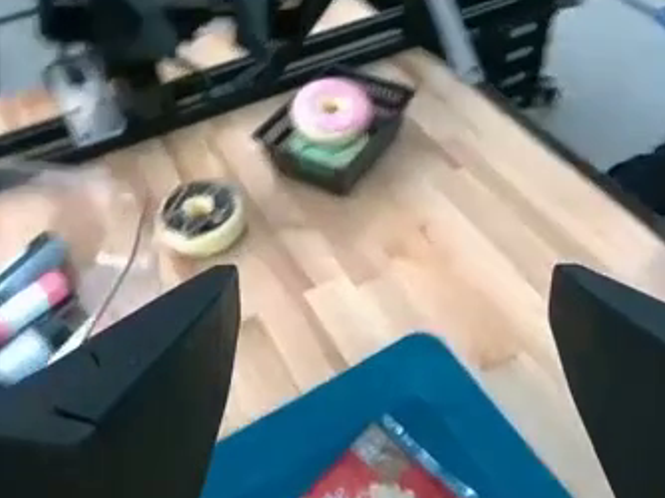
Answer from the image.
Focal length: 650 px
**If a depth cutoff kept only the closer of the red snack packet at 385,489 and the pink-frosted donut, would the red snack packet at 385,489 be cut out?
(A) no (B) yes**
A

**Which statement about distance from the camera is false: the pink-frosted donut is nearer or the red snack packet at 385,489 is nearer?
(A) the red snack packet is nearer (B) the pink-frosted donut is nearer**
B

